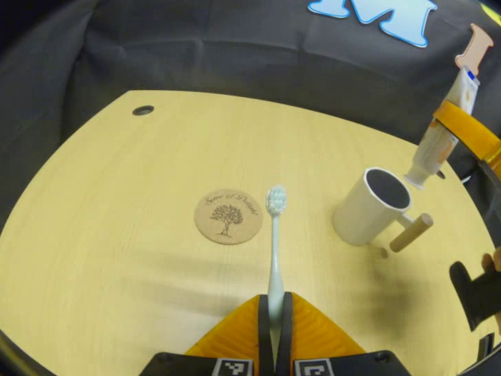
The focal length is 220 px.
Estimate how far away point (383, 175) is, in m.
0.32
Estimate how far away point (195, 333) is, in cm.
20.0
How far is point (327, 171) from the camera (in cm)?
45.8
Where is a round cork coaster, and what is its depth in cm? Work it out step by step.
Position in the image: (228, 210)
Edge pixels: (196, 210), (262, 223)
Apparent span = sqrt((262 - 196)^2 + (223 - 210)^2) = 67 px
Real span ≈ 10.0 cm
Distance = focal length * real span / apparent span = 220 * 10.0 / 67 = 32.8 cm
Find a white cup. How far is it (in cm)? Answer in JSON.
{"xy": [375, 205], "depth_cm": 27.5}
